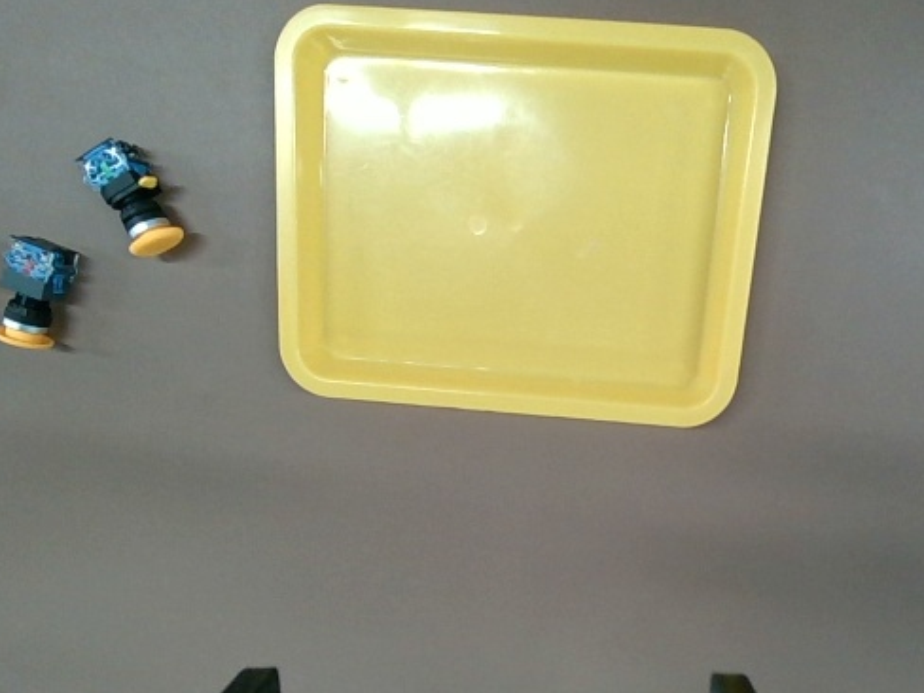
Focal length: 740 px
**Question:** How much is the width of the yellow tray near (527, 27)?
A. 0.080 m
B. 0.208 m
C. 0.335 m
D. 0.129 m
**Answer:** C. 0.335 m

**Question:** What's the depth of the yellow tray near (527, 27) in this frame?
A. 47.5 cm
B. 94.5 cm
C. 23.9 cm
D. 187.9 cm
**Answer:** A. 47.5 cm

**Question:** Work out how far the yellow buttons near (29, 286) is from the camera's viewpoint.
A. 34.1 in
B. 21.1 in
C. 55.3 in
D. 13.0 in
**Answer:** B. 21.1 in

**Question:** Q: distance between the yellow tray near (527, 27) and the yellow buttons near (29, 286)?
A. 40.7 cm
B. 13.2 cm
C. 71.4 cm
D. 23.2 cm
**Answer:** A. 40.7 cm

